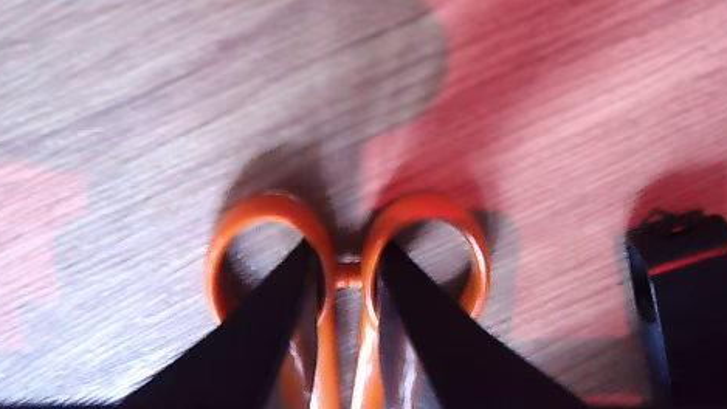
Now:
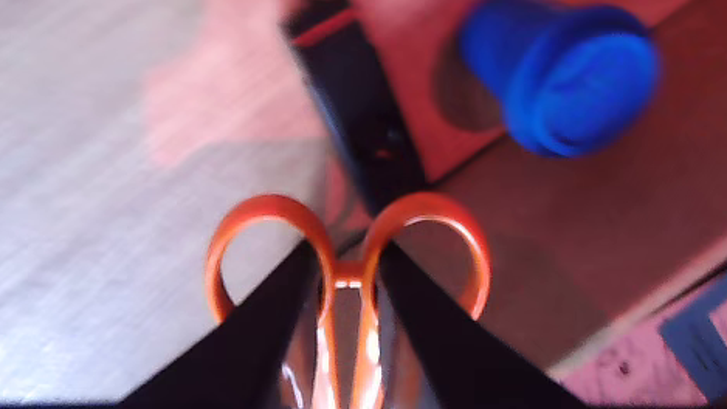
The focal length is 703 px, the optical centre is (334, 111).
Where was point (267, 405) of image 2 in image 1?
on the gripper
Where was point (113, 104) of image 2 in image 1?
hidden
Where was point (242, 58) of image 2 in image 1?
[563, 265]
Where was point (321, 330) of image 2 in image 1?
moved
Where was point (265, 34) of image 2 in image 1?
[599, 244]
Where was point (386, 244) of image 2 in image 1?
on the gripper
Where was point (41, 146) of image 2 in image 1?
hidden
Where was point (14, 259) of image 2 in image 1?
out of view
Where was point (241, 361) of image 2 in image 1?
on the gripper
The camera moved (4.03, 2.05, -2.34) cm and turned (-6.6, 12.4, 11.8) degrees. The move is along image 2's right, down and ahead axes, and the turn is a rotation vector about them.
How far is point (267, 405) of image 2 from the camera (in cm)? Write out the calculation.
Same point in image 1: it moves with the camera, so can't triangulate
Depth by eye ~ 8.4 cm
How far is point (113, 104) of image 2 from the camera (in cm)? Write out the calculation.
Same point in image 1: hidden, so can't triangulate
Depth by eye ~ 16.8 cm
